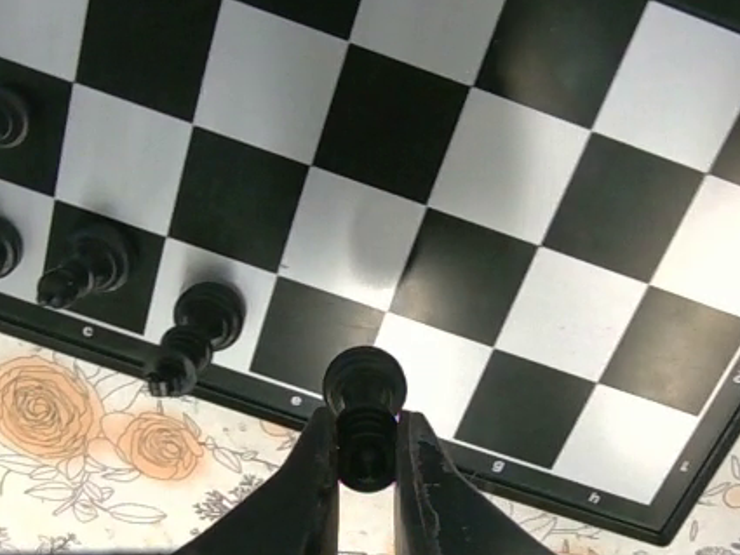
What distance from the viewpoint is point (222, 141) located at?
0.20 metres

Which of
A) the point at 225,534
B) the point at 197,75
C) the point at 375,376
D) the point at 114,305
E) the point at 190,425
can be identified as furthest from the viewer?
the point at 190,425

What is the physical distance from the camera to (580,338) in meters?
0.21

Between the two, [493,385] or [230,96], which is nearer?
[230,96]

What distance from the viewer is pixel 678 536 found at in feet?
0.81

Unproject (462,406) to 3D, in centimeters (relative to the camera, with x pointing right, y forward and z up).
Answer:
(2.7, 21.7, -3.8)

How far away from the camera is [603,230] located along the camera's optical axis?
196 mm

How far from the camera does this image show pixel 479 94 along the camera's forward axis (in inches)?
7.37

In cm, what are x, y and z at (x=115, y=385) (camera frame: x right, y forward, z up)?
(-8.2, 24.2, -3.5)

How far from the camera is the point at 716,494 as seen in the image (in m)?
0.24

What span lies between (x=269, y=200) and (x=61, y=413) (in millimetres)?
111

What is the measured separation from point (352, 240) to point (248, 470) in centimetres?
9.6

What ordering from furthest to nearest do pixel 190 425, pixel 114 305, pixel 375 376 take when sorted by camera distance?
pixel 190 425
pixel 114 305
pixel 375 376

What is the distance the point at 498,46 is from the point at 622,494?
13.6cm

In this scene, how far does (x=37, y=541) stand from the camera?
267 millimetres

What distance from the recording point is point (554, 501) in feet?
0.74

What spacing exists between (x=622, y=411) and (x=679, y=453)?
0.02m

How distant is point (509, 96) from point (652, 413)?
9.9cm

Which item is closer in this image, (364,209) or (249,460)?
(364,209)

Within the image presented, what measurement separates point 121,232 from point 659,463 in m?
0.17

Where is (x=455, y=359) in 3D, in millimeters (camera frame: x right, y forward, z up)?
(24, 212, -23)

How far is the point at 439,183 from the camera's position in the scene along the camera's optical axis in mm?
195

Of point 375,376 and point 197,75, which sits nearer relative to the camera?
point 375,376
